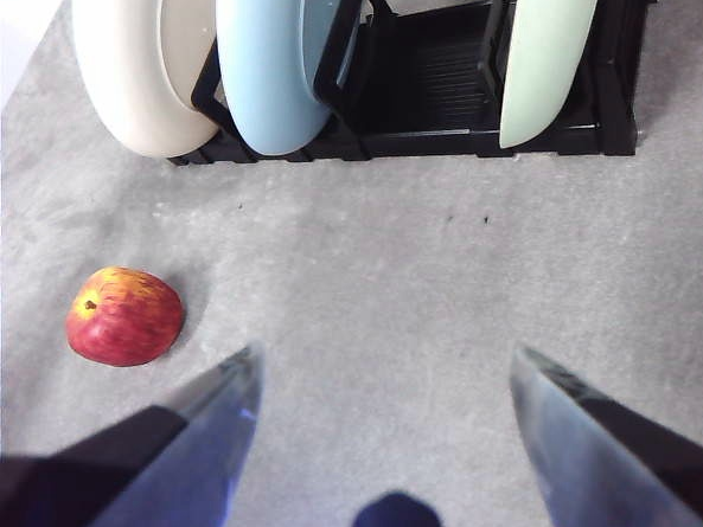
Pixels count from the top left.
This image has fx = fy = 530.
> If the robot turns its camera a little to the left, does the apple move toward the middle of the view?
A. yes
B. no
A
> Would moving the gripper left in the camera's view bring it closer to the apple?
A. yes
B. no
A
